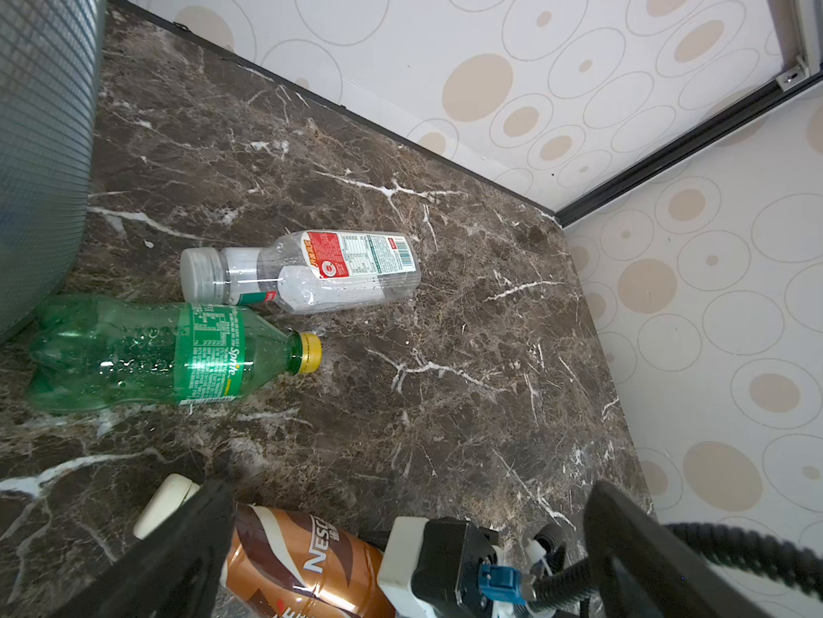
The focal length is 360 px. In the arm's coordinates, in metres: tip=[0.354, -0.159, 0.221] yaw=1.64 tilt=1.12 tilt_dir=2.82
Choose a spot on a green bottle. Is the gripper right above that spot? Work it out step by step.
Green bottle: pixel (112, 351)
Spot straight below the gripper: (213, 509)
Error right in the image ~ -0.080 m
Error up in the image ~ 0.069 m
Image right, in the arm's axes = (cos(yaw), sin(yaw)) = (cos(1.64), sin(1.64)) = (-0.069, 0.998)
Image up, in the arm's axes = (-sin(yaw), cos(yaw)) = (-0.998, -0.069)
Move = error right * image right + error up * image up = -0.080 * (-0.069, 0.998) + 0.069 * (-0.998, -0.069) = (-0.063, -0.085) m
New position = tip + move = (0.354, -0.159) + (-0.063, -0.085) = (0.291, -0.244) m
Distance to move = sqrt((-0.063)**2 + (-0.085)**2) = 0.106 m
Lined up (within 0.02 m)? 0.106 >= 0.02, so no
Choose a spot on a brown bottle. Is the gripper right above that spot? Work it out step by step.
Brown bottle: pixel (300, 568)
Spot straight below the gripper: (213, 509)
Error right in the image ~ 0.041 m
Error up in the image ~ -0.029 m
Image right, in the arm's axes = (cos(yaw), sin(yaw)) = (cos(1.64), sin(1.64)) = (-0.069, 0.998)
Image up, in the arm's axes = (-sin(yaw), cos(yaw)) = (-0.998, -0.069)
Move = error right * image right + error up * image up = 0.041 * (-0.069, 0.998) + (-0.029) * (-0.998, -0.069) = (0.026, 0.043) m
New position = tip + move = (0.354, -0.159) + (0.026, 0.043) = (0.380, -0.116) m
Distance to move = sqrt(0.026**2 + 0.043**2) = 0.050 m
Lined up (within 0.02 m)? 0.050 >= 0.02, so no
